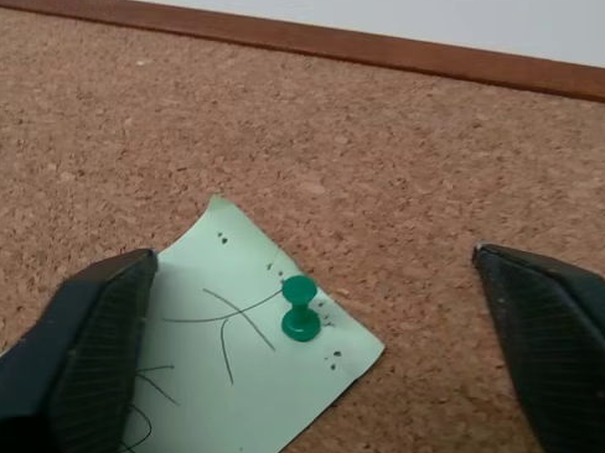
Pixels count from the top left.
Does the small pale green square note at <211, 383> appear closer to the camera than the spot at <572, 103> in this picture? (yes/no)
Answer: Yes
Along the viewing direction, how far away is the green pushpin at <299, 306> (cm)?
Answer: About 9.0 cm from the camera.
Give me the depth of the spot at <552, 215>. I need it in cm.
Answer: About 12.1 cm.
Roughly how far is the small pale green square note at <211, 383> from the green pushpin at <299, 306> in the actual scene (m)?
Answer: My estimate is 0.022 m.
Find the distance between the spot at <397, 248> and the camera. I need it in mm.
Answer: The depth is 113 mm.
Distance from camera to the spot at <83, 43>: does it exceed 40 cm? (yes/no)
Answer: No
